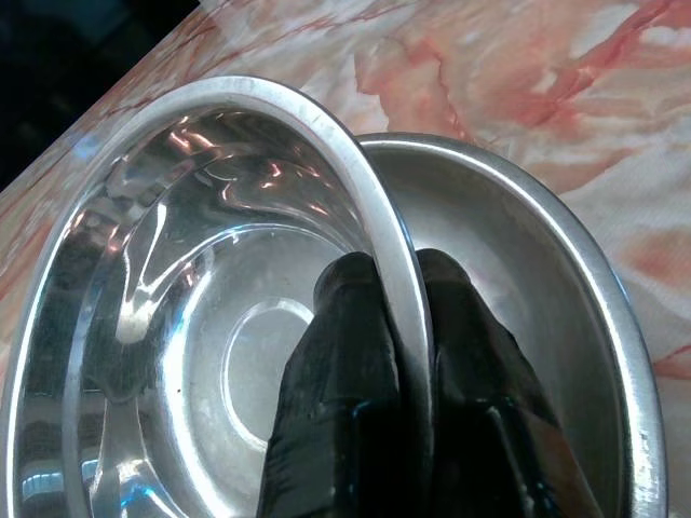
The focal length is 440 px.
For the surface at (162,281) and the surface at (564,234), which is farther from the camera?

The surface at (162,281)

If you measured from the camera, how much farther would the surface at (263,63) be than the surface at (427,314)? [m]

0.313 meters

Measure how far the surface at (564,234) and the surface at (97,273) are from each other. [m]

0.140 meters

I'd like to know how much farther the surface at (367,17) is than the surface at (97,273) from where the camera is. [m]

0.175 meters

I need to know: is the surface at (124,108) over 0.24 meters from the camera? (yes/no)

Yes

